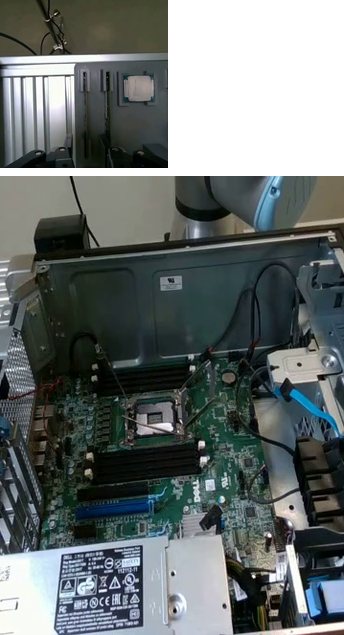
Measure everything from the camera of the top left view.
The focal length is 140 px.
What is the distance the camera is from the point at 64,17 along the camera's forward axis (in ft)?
3.65

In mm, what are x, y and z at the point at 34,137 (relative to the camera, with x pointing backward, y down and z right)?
(-239, 96, -88)

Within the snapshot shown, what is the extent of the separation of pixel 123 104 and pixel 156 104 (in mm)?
55

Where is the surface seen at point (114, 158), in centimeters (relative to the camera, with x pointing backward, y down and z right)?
(-9.1, 4.9, 2.0)

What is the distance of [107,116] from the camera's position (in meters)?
0.22

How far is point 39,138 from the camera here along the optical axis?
240 millimetres

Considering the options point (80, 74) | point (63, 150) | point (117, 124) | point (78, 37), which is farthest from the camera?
point (78, 37)

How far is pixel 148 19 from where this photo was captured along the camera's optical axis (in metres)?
1.17

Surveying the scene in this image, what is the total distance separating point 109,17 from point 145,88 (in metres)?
1.08

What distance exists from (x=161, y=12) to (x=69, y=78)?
4.223 feet

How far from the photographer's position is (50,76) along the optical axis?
24.5 centimetres

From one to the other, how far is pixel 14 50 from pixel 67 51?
576 mm

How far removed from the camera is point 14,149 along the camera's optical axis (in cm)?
23.5

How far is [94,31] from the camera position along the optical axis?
1.13 m

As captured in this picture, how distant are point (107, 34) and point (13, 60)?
1020mm

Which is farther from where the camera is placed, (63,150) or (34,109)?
(34,109)

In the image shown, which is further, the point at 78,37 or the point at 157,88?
the point at 78,37

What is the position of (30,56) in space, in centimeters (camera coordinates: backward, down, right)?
(-24.0, -4.9, -9.6)

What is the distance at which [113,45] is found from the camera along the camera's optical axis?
113.6 cm

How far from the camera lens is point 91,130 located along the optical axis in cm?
23.3

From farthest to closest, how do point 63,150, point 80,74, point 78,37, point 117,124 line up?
point 78,37, point 117,124, point 80,74, point 63,150

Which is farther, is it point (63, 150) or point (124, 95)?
point (124, 95)

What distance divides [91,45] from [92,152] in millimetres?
987
